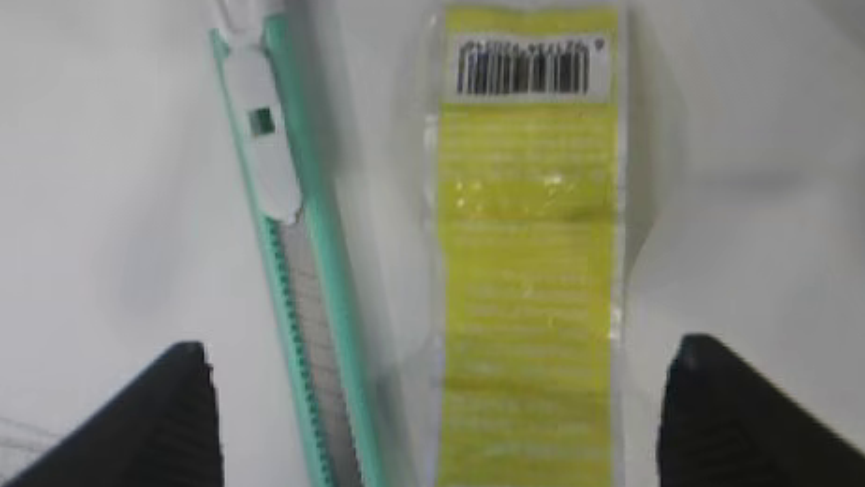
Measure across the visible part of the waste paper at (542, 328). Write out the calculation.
Actual span ≈ 3.5 cm
Endpoints: (444, 328), (618, 328)
Apparent span = 618 - 444 = 174 px
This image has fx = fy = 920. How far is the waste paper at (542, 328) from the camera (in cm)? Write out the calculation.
Depth = focal length * actual span / apparent span = 920 * 3.5 / 174 = 18.5 cm
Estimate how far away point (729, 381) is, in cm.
10.2
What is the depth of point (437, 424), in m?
0.186
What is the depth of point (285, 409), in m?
0.196
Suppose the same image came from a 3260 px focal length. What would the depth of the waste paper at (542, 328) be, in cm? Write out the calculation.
Depth = focal length * actual span / apparent span = 3260 * 3.5 / 174 = 65.6 cm
